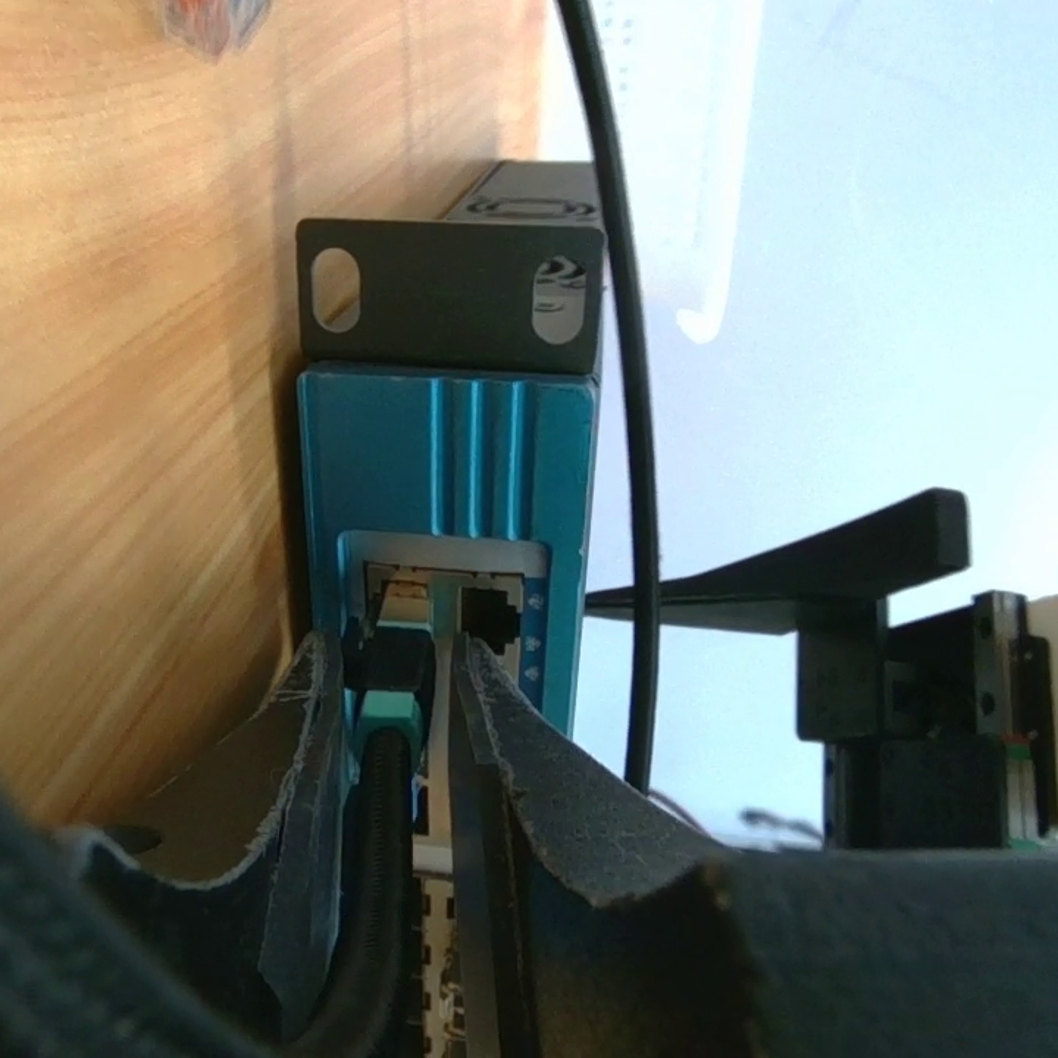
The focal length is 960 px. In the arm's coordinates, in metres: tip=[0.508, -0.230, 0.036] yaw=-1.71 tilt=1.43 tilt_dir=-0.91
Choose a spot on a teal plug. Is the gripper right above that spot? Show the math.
Teal plug: pixel (390, 710)
Where the gripper would land: (408, 659)
Offset right in the image ~ -0.023 m
Offset up in the image ~ -0.002 m
Image right, in the arm's axes = (cos(yaw), sin(yaw)) = (cos(-1.71), sin(-1.71)) = (-0.139, -0.990)
Image up, in the arm's axes = (-sin(yaw), cos(yaw)) = (0.990, -0.139)
Move = offset right * image right + offset up * image up = -0.023 * (-0.139, -0.990) + (-0.002) * (0.990, -0.139) = (0.001, 0.023) m
New position = tip + move = (0.508, -0.230) + (0.001, 0.023) = (0.509, -0.207) m
Distance to move = sqrt(0.001**2 + 0.023**2) = 0.023 m
Lined up (within 0.02 m)? 0.023 >= 0.02, so no
